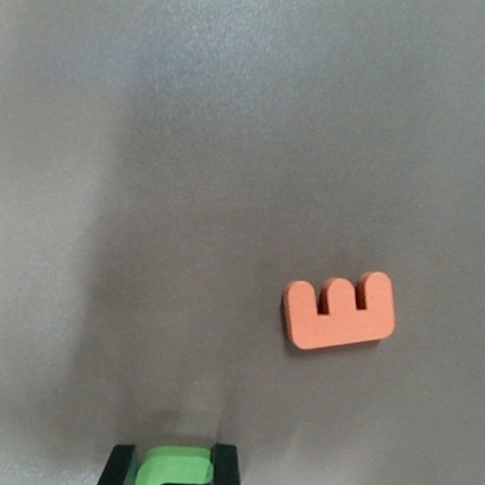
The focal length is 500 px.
<question>If the orange letter located at column 340, row 311 and the small green letter located at column 167, row 468 were accidentally swapped, on which side of the small green letter located at column 167, row 468 would the orange letter located at column 340, row 311 then be, left or right?</question>
<answer>left</answer>
<question>Suppose someone mistakenly exchanged the positions of the small green letter located at column 167, row 468 and the orange letter located at column 340, row 311. Would the orange letter located at column 340, row 311 end up on the left or right of the small green letter located at column 167, row 468 from this camera's view?</question>
<answer>left</answer>
